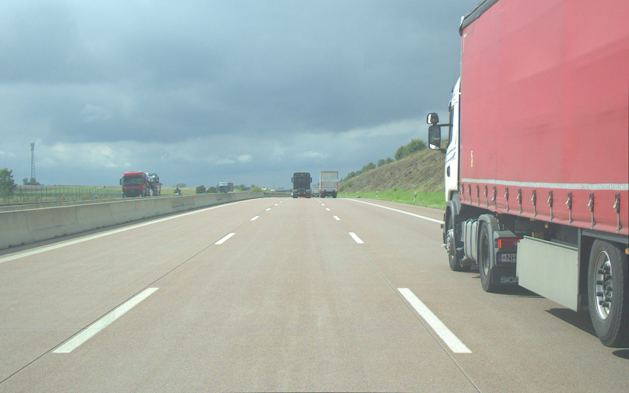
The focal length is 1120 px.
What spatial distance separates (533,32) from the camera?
42.0ft

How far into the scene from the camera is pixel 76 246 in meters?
25.9

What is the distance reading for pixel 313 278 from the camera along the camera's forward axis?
17.4 meters

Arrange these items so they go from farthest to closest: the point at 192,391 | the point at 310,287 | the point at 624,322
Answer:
1. the point at 310,287
2. the point at 624,322
3. the point at 192,391

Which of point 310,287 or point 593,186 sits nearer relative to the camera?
point 593,186

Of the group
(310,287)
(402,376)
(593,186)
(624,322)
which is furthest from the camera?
(310,287)

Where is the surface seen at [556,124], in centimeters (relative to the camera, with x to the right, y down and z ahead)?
(251, -70, 1155)

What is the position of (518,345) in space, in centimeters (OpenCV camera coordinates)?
(193, 143, 1051)

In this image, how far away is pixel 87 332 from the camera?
36.9 feet

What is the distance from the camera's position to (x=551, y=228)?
12449 millimetres

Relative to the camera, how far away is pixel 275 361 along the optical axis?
9.50 meters

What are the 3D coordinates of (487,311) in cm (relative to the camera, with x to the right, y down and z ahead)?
(205, 139, 1315)

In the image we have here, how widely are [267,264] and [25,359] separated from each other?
10921 millimetres

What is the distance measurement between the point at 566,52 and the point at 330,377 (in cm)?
436

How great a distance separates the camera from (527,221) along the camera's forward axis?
46.0 feet

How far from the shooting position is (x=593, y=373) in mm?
9005

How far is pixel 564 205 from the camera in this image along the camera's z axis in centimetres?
1098

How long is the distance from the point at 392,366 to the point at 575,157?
3072 mm

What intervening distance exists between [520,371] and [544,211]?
3434 millimetres

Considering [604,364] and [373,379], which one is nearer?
[373,379]

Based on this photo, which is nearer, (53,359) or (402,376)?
(402,376)

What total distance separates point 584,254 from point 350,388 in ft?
11.3

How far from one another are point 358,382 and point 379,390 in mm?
372
